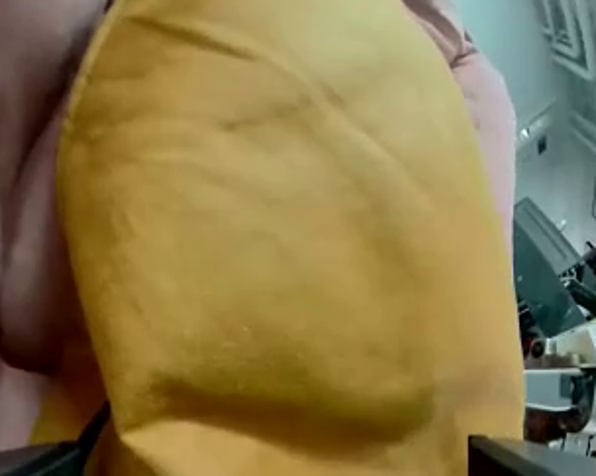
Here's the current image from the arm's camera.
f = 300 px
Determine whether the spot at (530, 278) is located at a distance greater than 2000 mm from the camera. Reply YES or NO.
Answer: NO
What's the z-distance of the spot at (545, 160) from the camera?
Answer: Roughly 3088 mm from the viewpoint.
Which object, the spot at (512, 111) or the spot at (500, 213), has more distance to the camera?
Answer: The farther one is the spot at (512, 111).
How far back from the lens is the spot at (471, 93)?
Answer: It's roughly 375 mm from the lens.
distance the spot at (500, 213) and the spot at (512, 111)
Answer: Roughly 199 mm in a straight line.
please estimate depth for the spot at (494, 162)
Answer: Roughly 364 mm.
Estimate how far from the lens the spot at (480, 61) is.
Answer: Around 391 mm.
